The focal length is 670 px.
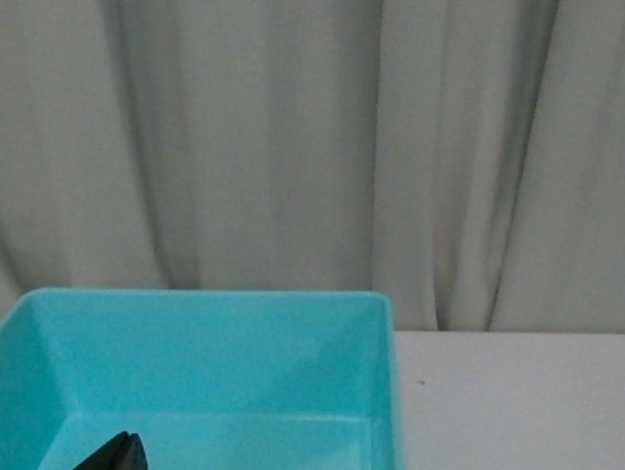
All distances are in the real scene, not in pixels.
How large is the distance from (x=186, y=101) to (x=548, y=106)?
25.0cm

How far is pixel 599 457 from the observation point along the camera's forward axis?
437mm

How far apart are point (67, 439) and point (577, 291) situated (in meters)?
0.412

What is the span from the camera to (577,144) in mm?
475

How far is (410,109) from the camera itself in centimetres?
45.9

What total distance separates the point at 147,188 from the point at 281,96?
0.132 m

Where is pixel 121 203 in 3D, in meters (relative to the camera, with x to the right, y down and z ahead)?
(-0.146, -0.023, 0.522)

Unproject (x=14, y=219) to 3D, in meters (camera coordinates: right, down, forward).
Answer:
(-0.242, -0.011, 0.555)

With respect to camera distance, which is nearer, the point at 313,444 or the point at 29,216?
the point at 313,444

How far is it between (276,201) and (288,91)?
8.4cm

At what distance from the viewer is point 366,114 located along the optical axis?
1.583ft

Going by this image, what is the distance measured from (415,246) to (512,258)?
3.18 inches

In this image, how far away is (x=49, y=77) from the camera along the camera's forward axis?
1.553 ft

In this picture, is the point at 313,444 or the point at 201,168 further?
the point at 201,168

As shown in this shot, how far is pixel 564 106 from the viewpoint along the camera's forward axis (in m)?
0.460

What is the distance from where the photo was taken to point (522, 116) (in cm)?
47.7

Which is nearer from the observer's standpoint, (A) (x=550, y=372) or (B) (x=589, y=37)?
(B) (x=589, y=37)

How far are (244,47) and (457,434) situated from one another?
30.3 centimetres

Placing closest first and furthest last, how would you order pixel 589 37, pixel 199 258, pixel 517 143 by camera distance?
pixel 589 37, pixel 517 143, pixel 199 258

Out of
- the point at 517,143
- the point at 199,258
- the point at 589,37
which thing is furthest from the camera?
the point at 199,258

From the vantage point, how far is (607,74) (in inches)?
17.69

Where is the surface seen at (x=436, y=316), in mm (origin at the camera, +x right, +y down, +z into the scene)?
(108, 71, 570)

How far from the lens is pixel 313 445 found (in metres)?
0.447
